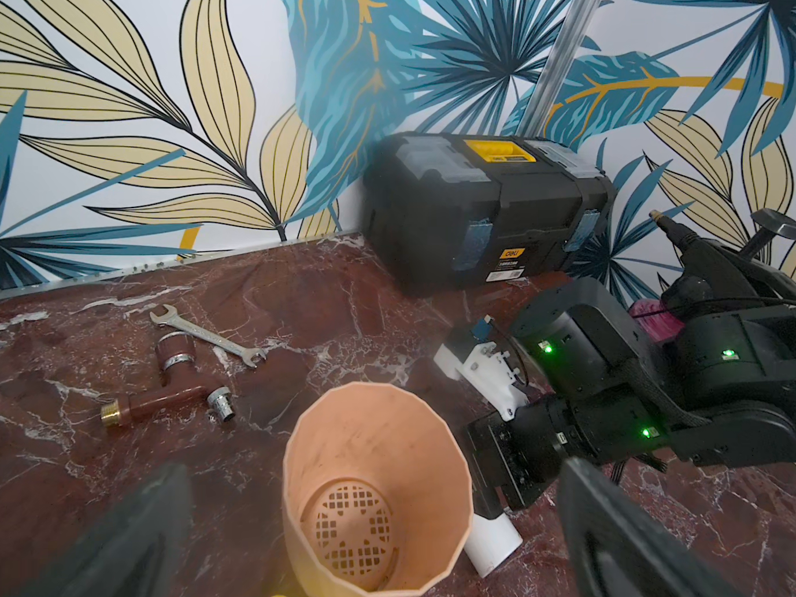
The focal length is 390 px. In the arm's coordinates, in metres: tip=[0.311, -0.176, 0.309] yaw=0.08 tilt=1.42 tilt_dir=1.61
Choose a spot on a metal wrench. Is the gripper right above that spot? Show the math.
Metal wrench: at (169, 320)
Where the gripper would land: below the image
Gap right in the image ≈ -0.178 m
Gap up in the image ≈ 0.291 m
Image right, in the arm's axes = (cos(yaw), sin(yaw)) = (cos(0.08), sin(0.08)) = (0.997, 0.080)
Image up, in the arm's axes = (-sin(yaw), cos(yaw)) = (-0.080, 0.997)
Move = gap right × image right + gap up × image up = -0.178 × (0.997, 0.080) + 0.291 × (-0.080, 0.997) = (-0.201, 0.276) m
Goal = tip + move = (0.311, -0.176) + (-0.201, 0.276) = (0.110, 0.100) m
Distance to move = √((-0.201)² + 0.276²) = 0.341 m
Lined up (within 0.02 m)? 0.341 ≥ 0.02, so no
